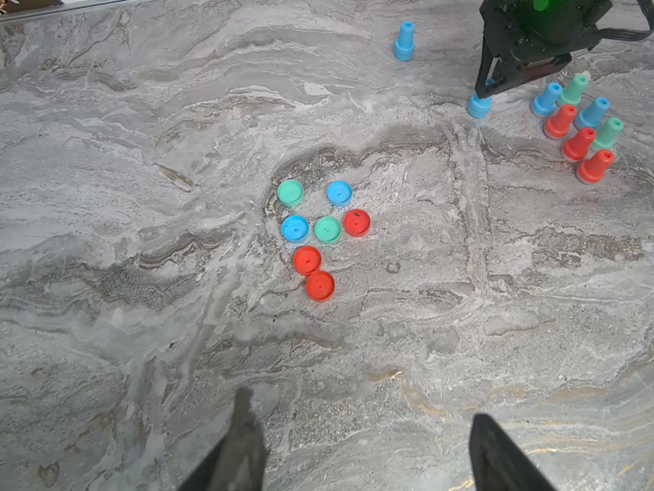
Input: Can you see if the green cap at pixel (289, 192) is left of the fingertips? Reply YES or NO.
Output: YES
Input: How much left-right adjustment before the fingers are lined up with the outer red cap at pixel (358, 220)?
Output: left 0.8 cm
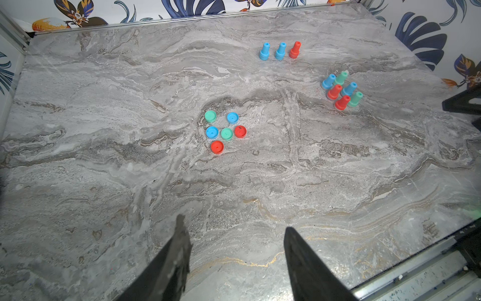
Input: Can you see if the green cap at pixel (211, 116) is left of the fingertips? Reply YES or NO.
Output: YES
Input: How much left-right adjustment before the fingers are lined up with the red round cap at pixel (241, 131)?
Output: right 1.0 cm
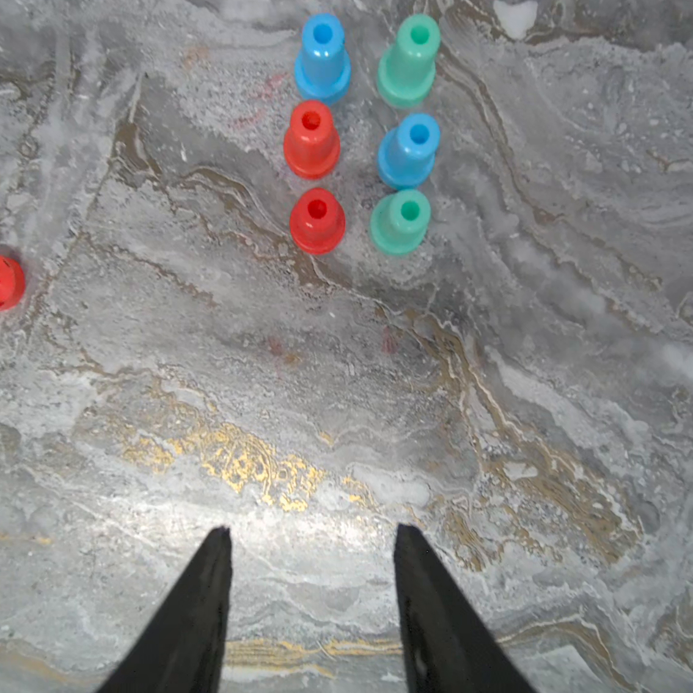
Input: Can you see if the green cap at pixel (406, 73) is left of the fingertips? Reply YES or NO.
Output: NO
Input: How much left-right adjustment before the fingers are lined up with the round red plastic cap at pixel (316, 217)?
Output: left 0.2 cm
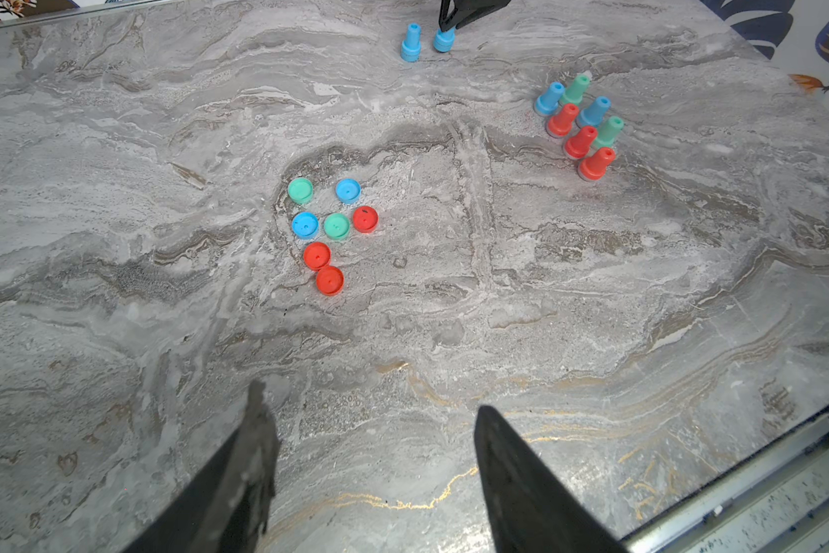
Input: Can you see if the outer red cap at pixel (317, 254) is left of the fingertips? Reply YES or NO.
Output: YES
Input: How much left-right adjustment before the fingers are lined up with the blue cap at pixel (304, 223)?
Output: left 7.2 cm
